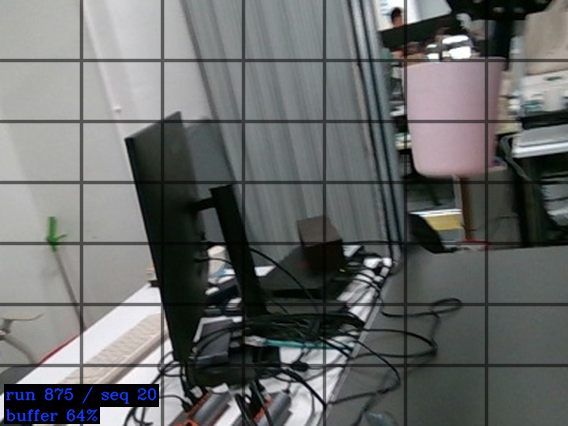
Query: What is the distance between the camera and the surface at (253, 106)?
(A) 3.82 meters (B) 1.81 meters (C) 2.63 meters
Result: C
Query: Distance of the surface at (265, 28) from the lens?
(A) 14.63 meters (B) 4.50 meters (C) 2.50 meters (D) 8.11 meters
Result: C
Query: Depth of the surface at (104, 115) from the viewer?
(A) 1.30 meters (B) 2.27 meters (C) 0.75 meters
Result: B
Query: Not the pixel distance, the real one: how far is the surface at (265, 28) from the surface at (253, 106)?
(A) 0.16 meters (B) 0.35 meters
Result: B
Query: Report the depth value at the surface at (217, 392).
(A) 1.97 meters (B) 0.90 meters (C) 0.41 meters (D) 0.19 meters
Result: B
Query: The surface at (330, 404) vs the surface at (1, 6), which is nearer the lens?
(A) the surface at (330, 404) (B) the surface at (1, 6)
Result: A
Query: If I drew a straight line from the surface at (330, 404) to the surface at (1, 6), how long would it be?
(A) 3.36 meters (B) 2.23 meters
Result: B
